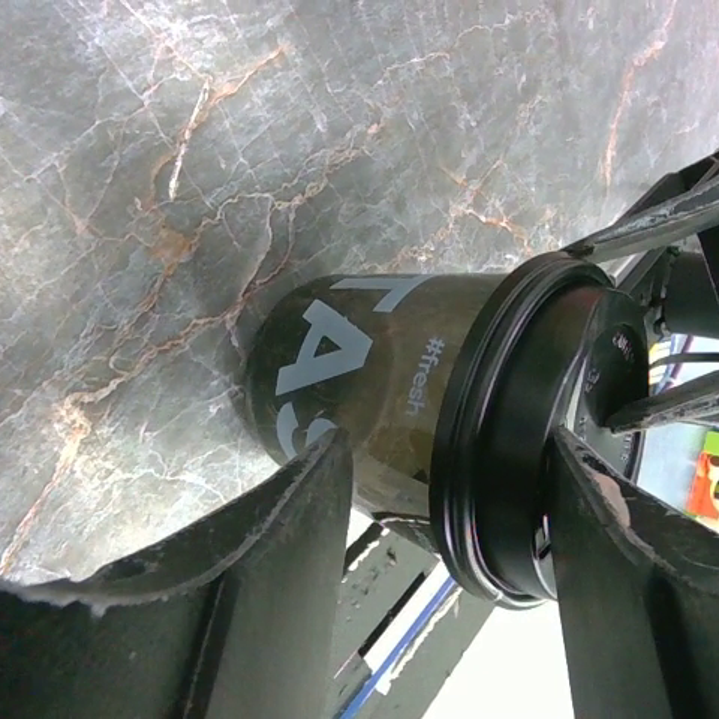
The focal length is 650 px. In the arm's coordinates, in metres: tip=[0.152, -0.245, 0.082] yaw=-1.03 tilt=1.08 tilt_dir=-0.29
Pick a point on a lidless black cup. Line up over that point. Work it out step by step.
Lidless black cup: at (357, 343)
Going straight down, the gripper lands at: (444, 442)
Gap right in the image ~ 0.003 m
Gap up in the image ~ 0.019 m
Image right, in the arm's axes = (cos(yaw), sin(yaw)) = (cos(-1.03), sin(-1.03)) = (0.515, -0.857)
Image up, in the arm's axes = (-sin(yaw), cos(yaw)) = (0.857, 0.515)
Move = gap right * image right + gap up * image up = 0.003 * (0.515, -0.857) + 0.019 * (0.857, 0.515) = (0.018, 0.007) m
Goal = tip + move = (0.152, -0.245) + (0.018, 0.007) = (0.170, -0.238) m
Distance to move = sqrt(0.018**2 + 0.007**2) = 0.019 m
Lined up to begin with (within 0.02 m)? 0.019 < 0.02, so yes
